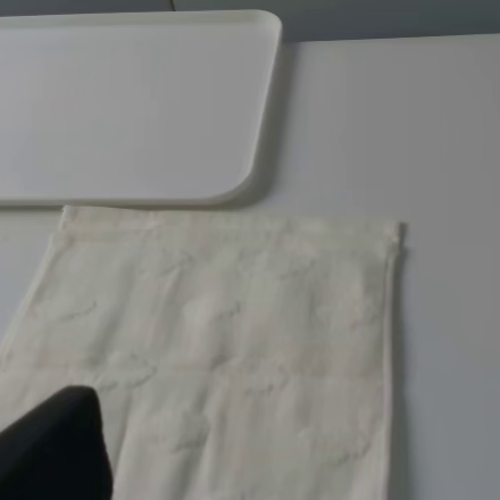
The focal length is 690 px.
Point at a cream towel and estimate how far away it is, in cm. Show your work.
Position in the image: (209, 341)
Edges: (0, 348), (391, 364)
Span in pixels = √((391 - 0)² + (364 - 348)²) = 391 px
Physical span ≈ 24.3 cm
Distance = focal length × physical span / span in pixels = 690 × 24.3 / 391 = 42.9 cm
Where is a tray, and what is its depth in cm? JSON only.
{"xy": [153, 108], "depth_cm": 58.6}
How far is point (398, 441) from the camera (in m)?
0.39
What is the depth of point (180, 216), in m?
0.50
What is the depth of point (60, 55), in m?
0.64
